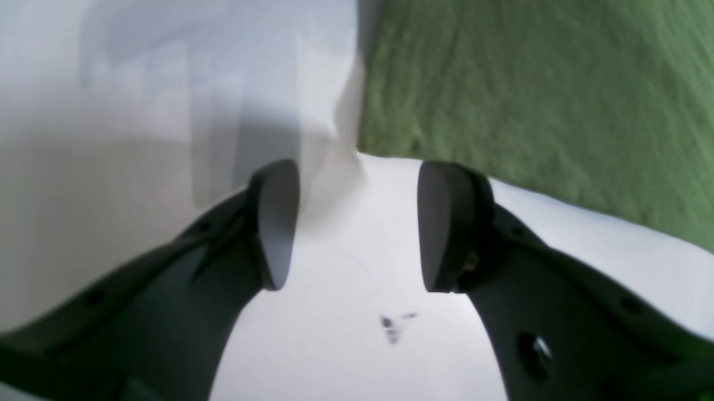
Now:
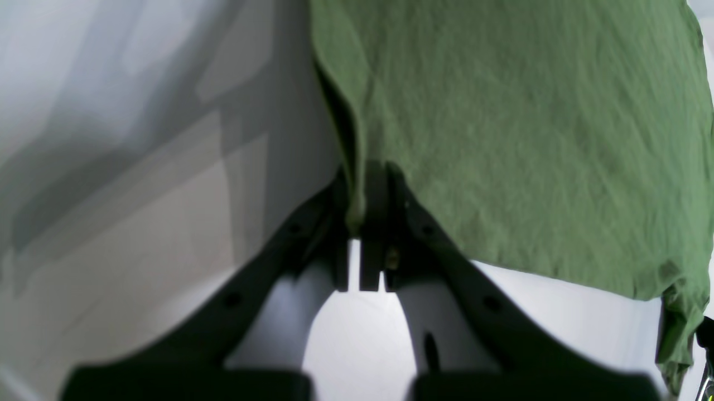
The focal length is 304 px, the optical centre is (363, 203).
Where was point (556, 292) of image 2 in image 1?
[641, 243]
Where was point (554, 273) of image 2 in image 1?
[643, 219]
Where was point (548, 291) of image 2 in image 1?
[630, 240]
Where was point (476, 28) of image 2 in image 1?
out of view
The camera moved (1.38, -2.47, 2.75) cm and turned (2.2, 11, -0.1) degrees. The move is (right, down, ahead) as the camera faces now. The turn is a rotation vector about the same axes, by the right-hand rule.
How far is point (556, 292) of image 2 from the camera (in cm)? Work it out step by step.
In image 1: (641, 243)
Lens distortion: small
Without the rotation = (641, 243) rotated by (-2.2, -11, 0.1) degrees = (550, 249)
Shift in y = 249 − 292 = -43 px
Pixels from centre = 249 − 203 = 46 px
Depth = (focal length × move down − pixels from centre × move ahead) / shift = (304 × (-2.47) − 46 × 2.75) / (-43) = (-750.88 − 126.5) / (-43) = -877.38 / (-43) = 20.4 cm
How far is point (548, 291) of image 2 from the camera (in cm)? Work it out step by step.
In image 1: (630, 240)
Lens distortion: small
Without the rotation = (630, 240) rotated by (-2.2, -11, 0.1) degrees = (542, 247)
Shift in y = 247 − 291 = -44 px
Pixels from centre = 247 − 203 = 44 px
Depth = (focal length × move down − pixels from centre × move ahead) / shift = (304 × (-2.47) − 44 × 2.75) / (-44) = (-750.88 − 121) / (-44) = -871.88 / (-44) = 19.8 cm
